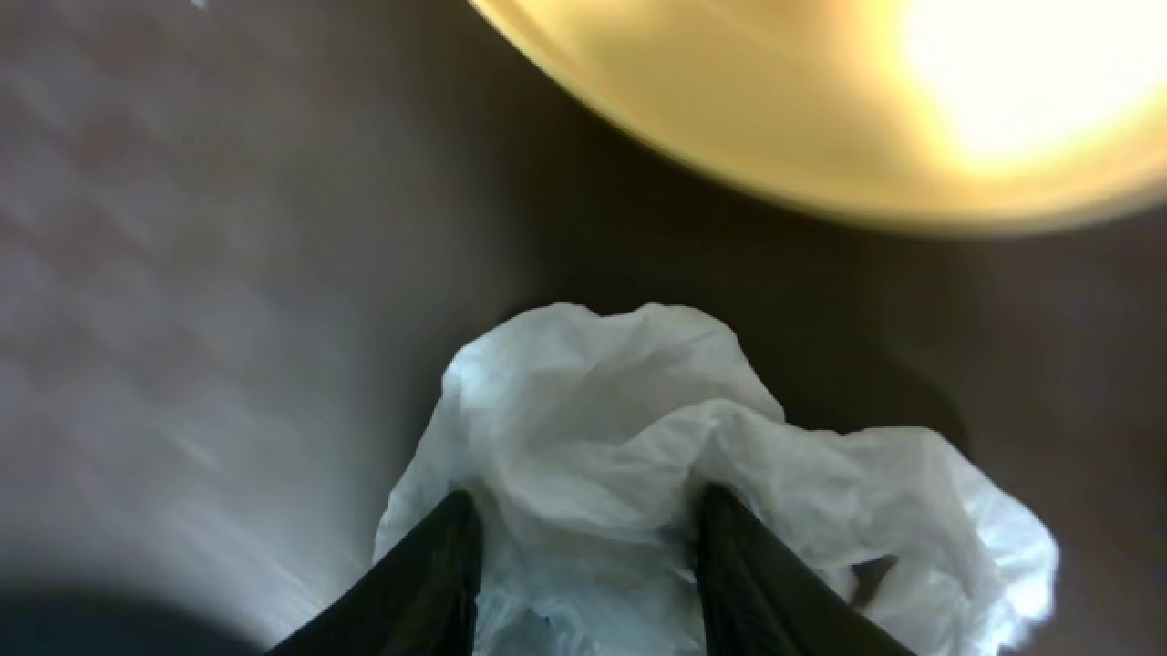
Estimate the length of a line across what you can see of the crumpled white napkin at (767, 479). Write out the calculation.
Physical size ~ 9.5 cm
Opposite edges: (400, 479), (987, 479)
Size in pixels = 987 - 400 = 587 px
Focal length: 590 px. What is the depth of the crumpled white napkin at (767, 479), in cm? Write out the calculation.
Distance = focal length * physical size / size in pixels = 590 * 9.5 / 587 = 9.5 cm
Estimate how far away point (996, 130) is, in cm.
11.0
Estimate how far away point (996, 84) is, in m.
0.110
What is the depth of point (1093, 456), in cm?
11.0
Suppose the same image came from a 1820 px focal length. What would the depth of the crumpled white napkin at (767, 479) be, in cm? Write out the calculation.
Distance = focal length * physical size / size in pixels = 1820 * 9.5 / 587 = 29.5 cm
